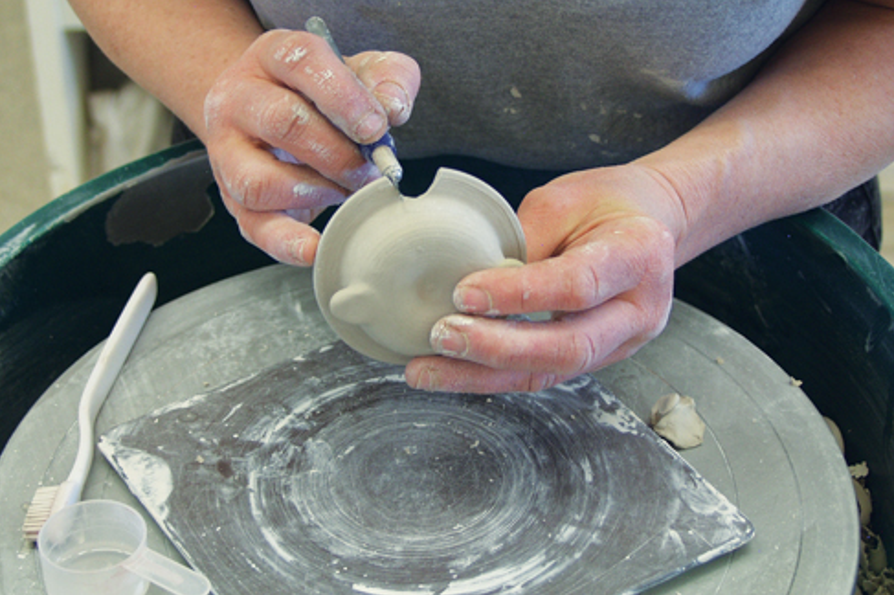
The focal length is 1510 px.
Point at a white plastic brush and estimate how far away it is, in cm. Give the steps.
Location: (92, 406)
Edge pixels: (33, 540), (151, 272)
Size in the image = sqrt((151 - 33)^2 + (540 - 272)^2) = 293 px
Actual size: about 16.3 cm
Distance = focal length * actual size / size in the image = 1510 * 16.3 / 293 = 84.0 cm
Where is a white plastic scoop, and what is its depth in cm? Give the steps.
Location: (107, 562)
Edge pixels: (37, 542), (208, 590)
Size in the image = sqrt((208 - 37)^2 + (590 - 542)^2) = 178 px
Actual size: about 8.6 cm
Distance = focal length * actual size / size in the image = 1510 * 8.6 / 178 = 73.0 cm
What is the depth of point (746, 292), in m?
1.016
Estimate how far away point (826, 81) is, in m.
0.888
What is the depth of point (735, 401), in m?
0.845
